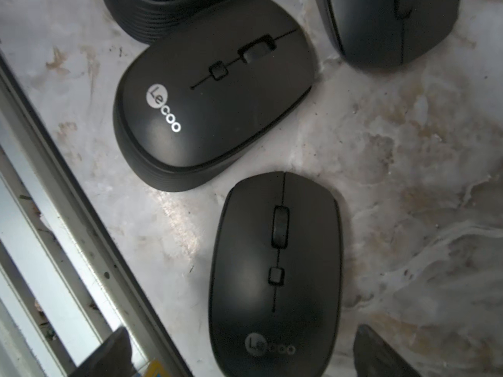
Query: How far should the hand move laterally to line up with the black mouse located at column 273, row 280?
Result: right: 1 cm
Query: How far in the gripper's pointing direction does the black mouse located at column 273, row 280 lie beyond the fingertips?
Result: 2 cm
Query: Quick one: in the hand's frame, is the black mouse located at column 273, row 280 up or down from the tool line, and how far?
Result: up: 1 cm
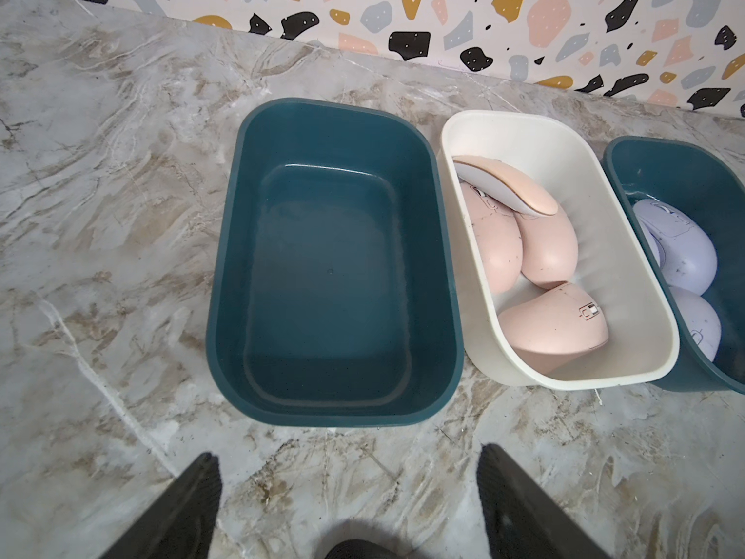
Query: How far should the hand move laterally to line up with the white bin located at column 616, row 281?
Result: right: 24 cm
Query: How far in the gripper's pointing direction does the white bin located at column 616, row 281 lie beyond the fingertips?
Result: 20 cm
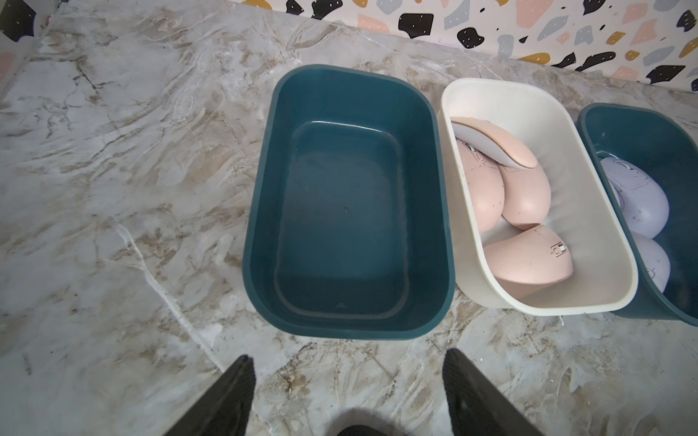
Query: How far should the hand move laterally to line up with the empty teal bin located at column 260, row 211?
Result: left: 7 cm
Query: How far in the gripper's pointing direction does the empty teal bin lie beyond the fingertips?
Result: 12 cm
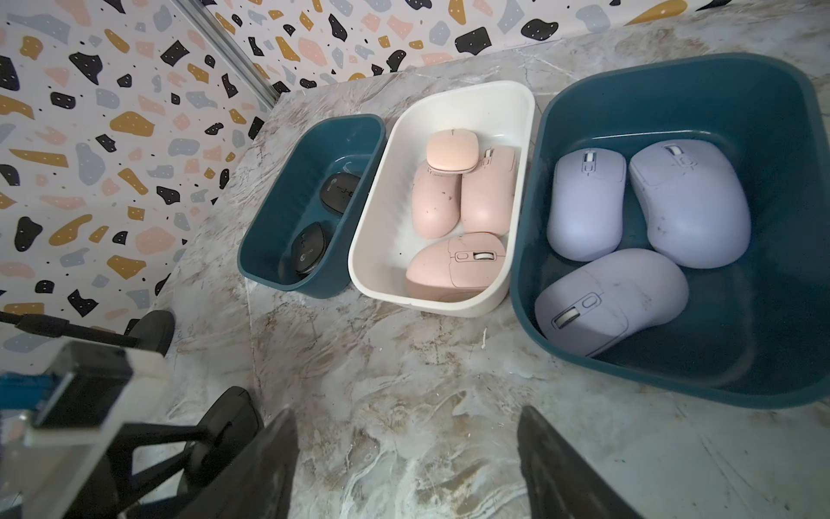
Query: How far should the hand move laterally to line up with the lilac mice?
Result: right: 15 cm
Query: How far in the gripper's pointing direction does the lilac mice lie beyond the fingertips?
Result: 18 cm
